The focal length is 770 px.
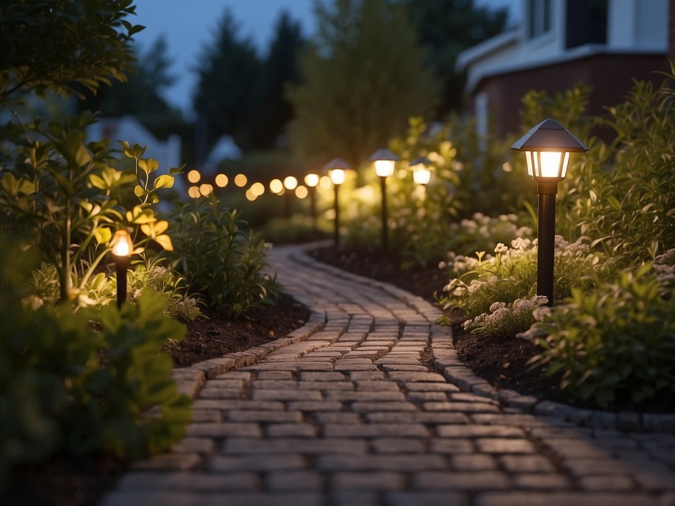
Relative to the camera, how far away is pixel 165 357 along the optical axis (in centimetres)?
402

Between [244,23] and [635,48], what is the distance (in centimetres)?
4602

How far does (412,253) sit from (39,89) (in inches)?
199

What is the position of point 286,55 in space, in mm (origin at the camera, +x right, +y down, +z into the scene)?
(-3275, -12647, 49473)

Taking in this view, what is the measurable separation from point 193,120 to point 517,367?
57033mm

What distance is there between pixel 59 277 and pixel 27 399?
2125mm

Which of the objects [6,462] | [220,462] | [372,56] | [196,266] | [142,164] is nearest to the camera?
[6,462]

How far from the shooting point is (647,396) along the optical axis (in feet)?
15.2

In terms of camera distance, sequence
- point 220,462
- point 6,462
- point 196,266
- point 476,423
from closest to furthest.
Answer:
point 6,462, point 220,462, point 476,423, point 196,266

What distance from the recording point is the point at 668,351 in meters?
4.59

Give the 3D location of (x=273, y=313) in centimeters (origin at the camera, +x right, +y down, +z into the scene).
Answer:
(-63, 60, 761)

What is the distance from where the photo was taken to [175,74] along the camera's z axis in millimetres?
72870

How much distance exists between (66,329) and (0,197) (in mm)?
1565

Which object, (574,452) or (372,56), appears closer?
(574,452)

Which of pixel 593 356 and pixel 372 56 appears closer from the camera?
pixel 593 356

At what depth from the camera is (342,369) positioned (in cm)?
559

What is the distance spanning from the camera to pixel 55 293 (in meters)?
5.40

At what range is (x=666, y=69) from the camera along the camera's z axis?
36.6 feet

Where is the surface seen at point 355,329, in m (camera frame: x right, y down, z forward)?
(0.17, 0.72, 7.32)

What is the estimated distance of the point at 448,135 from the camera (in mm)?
12563

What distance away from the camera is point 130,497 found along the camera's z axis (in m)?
3.35

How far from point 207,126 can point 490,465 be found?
53403 mm

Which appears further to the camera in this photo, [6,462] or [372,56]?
[372,56]
